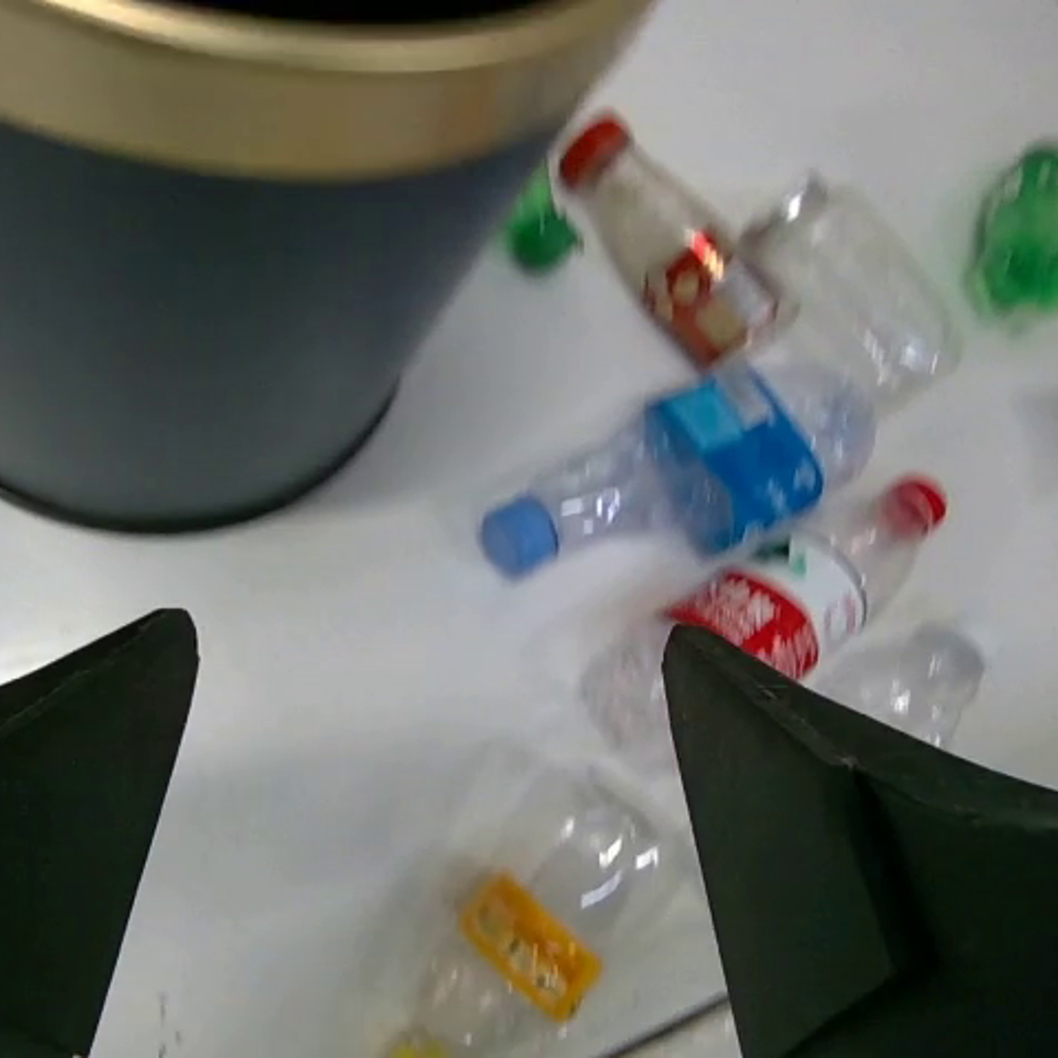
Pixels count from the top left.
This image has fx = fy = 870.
Q1. Which direction, right or left, would a robot push the red-labelled bottle seen at column 668, row 243 to get it to the green bottle seen at column 1037, row 232?
A1. Right.

Q2. In terms of width, is the red-labelled bottle seen at column 668, row 243 larger than 0.1 meters?
A2. No.

